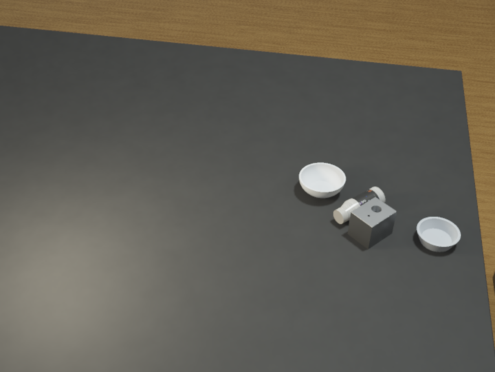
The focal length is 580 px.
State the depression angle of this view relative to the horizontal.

40°

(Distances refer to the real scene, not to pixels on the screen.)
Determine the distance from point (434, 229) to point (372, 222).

15.3 cm

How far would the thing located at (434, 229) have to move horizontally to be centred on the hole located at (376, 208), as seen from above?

12.3 cm

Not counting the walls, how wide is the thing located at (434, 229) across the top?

7.3 cm

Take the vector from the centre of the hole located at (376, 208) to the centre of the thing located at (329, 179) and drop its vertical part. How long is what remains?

15.4 cm

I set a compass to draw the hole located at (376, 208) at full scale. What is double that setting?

2.0 cm

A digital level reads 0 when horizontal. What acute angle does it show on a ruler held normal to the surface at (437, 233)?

90°

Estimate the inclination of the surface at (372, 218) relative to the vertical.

89°

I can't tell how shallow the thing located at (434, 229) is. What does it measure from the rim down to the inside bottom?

2.0 cm

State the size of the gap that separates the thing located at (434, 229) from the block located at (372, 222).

4.4 cm

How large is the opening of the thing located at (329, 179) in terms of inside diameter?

9.2 cm

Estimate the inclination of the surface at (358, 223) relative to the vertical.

0°

